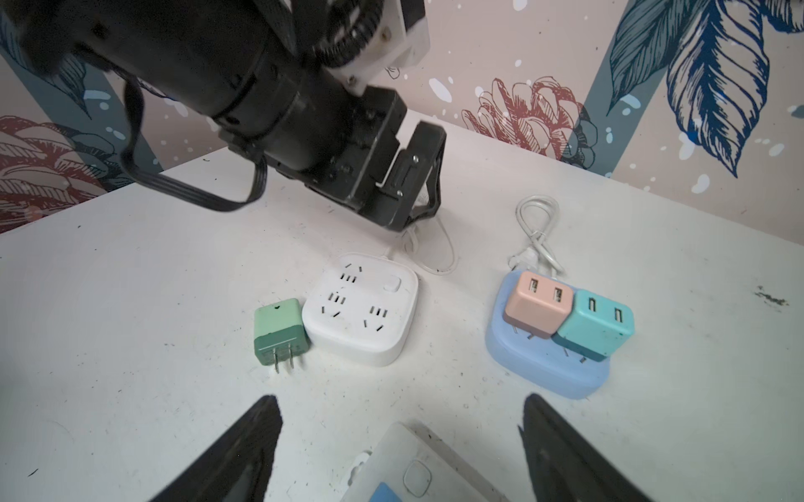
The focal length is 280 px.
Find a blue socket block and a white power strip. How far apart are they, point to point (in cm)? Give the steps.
Blue socket block: at (599, 325), depth ≈ 20.7 cm
White power strip: at (358, 309), depth ≈ 26.0 cm
Offset in the image plane ≈ 18.4 cm
Depth offset = 26.0 − 20.7 = 5.3 cm
Total distance = √(offset in the image plane² + depth offset²) = √(18.4² + 5.3²) = 19.1 cm
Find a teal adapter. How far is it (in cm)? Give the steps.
Pixel: (280, 335)
Edges: (271, 304), (284, 359)
Size in pixels = √((284 − 271)² + (359 − 304)²) = 57 px
Actual size ≈ 4.8 cm
Distance = focal length × actual size / size in pixels = 280 × 4.8 / 57 = 23.6 cm
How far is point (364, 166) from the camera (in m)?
0.154
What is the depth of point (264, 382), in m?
0.244
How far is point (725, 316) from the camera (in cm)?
29.9
